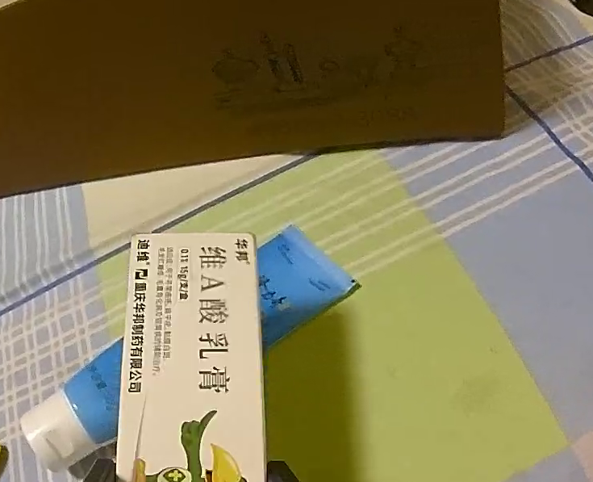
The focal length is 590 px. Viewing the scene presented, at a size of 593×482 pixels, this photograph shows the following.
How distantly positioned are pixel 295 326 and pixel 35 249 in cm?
16.0

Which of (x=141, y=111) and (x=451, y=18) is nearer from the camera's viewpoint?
(x=451, y=18)

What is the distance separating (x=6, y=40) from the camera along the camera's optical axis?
0.24 metres

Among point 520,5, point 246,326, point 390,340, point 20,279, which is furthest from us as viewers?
point 520,5

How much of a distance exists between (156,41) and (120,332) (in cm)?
12.9

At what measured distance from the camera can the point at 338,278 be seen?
0.24 metres

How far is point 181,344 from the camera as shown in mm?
146

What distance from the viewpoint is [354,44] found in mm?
235

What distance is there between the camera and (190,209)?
0.29 metres

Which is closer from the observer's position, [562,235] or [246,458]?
[246,458]

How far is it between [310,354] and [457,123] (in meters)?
0.12

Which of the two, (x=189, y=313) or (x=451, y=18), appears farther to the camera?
(x=451, y=18)

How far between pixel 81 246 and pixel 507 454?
224mm

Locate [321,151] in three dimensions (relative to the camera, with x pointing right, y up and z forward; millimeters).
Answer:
(13, 44, 293)

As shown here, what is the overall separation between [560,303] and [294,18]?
14.7 cm

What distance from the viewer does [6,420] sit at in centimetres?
24.5

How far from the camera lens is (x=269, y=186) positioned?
288 millimetres

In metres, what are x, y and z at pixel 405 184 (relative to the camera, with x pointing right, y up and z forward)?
(0.049, 0.026, 0.268)

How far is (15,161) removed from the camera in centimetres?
31.0

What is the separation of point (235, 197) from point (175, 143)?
42 mm

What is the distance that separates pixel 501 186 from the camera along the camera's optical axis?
0.833ft

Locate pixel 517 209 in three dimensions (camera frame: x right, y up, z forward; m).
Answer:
(0.094, 0.015, 0.244)

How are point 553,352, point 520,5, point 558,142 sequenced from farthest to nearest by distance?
point 520,5
point 558,142
point 553,352
